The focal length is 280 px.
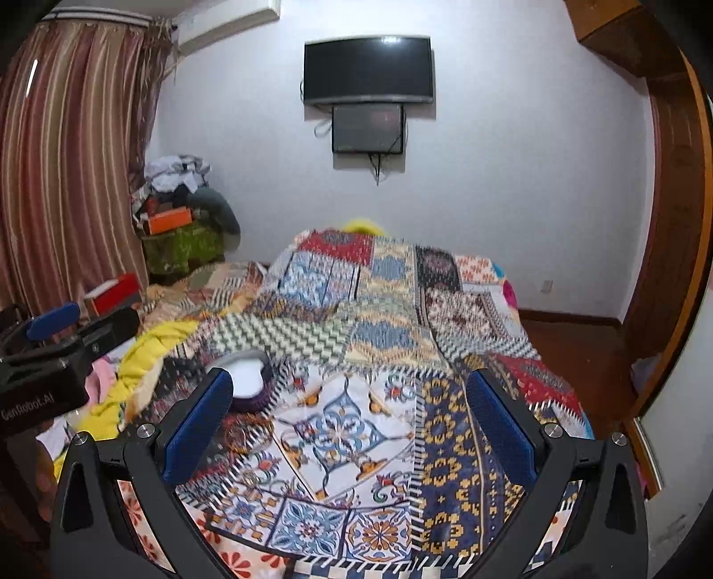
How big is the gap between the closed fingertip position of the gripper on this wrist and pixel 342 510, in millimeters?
198

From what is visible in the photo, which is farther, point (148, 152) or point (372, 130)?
point (148, 152)

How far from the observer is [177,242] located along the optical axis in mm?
1403

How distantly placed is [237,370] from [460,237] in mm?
1475

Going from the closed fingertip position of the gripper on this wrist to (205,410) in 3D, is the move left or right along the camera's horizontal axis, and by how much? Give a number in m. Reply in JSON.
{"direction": "left", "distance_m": 0.052}

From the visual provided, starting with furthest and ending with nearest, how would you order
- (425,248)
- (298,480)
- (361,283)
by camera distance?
(425,248) > (361,283) > (298,480)

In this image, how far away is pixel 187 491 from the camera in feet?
0.66

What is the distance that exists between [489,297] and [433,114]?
1113 millimetres

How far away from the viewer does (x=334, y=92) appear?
1225 mm

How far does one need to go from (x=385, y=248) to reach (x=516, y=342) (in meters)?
0.52

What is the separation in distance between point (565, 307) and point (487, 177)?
109.2 cm

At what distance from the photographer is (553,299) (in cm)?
150.5

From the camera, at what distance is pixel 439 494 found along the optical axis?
19.0 cm

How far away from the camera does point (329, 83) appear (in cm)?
120.3

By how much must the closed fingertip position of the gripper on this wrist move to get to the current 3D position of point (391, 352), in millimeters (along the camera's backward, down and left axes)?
(-306, 57, -70)

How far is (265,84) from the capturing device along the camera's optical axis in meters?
1.31

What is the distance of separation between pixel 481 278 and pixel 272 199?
136.3 centimetres

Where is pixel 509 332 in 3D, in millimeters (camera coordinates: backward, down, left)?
(-596, 95, -403)

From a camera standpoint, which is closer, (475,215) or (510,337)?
(510,337)

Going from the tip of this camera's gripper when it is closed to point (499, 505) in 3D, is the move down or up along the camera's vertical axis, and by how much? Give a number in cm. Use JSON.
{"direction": "down", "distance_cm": 14.7}

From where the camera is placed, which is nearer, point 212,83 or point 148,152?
point 212,83

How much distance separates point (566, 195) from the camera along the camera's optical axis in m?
1.20

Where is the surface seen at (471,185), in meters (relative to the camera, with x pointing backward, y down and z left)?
(-1.354, -0.614, -0.701)

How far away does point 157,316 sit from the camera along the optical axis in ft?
2.63

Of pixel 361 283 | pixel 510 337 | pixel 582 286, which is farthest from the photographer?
pixel 582 286

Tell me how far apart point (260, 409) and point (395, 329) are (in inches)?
11.83

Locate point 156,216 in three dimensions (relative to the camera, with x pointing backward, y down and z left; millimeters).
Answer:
(-1282, -454, 1112)
